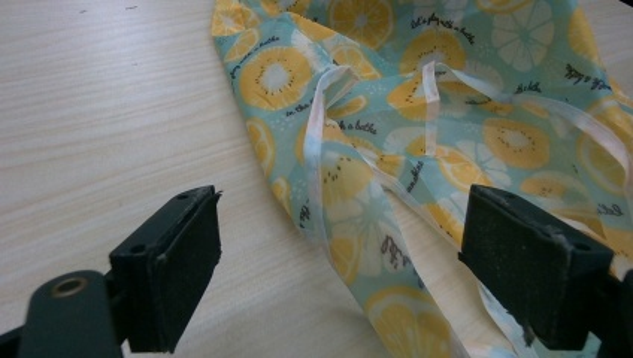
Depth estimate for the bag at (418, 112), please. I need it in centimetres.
Approx. 18.6 cm
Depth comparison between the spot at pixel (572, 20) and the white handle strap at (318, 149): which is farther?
The spot at pixel (572, 20)
